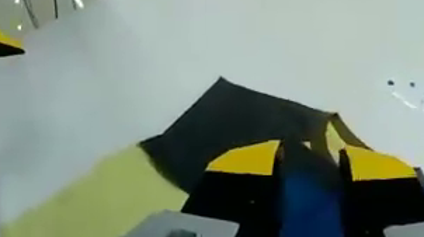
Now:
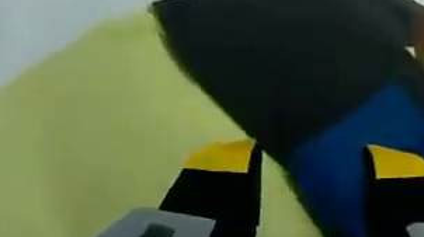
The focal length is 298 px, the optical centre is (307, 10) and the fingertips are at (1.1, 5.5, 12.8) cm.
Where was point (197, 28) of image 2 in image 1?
[175, 154]
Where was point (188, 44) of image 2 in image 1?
[173, 166]
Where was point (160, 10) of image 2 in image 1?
[146, 146]
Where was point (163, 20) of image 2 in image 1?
[150, 153]
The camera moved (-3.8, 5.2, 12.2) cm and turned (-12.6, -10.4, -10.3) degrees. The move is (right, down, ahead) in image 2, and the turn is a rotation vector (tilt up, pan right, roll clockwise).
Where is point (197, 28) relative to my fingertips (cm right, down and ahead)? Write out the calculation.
In image 1: (175, 154)
Lens distortion: too large to triangulate
Depth by eye ≈ 18.4 cm
Right of the camera ≈ -7.1 cm
Down from the camera ≈ 1.2 cm
From the fingertips = (right, down, depth) − fingertips = (-7.1, 1.2, 18.4) − (1.1, 5.5, 12.8) = (-8.2, -4.3, 5.6) cm
Between the fingers? no
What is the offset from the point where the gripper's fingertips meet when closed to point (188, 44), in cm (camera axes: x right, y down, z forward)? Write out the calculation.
In image 1: (173, 166)
Lens distortion: too large to triangulate
Depth by eye ≈ 17.9 cm
Right of the camera ≈ -7.6 cm
Down from the camera ≈ 2.2 cm
From the fingertips = (right, down, depth) − fingertips = (-7.6, 2.2, 17.9) − (1.1, 5.5, 12.8) = (-8.7, -3.3, 5.1) cm
Between the fingers? no
